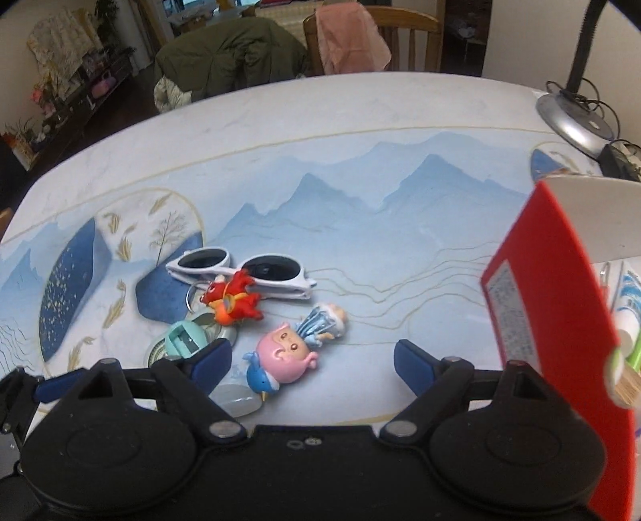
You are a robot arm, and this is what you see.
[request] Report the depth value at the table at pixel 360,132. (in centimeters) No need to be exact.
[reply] 32
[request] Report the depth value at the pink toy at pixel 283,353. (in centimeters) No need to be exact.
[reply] 17
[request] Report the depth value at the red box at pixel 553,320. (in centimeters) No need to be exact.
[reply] 12
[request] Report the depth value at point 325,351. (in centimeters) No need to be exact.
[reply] 20
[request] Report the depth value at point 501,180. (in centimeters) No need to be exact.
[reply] 26
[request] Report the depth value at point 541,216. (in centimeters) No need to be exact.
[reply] 12
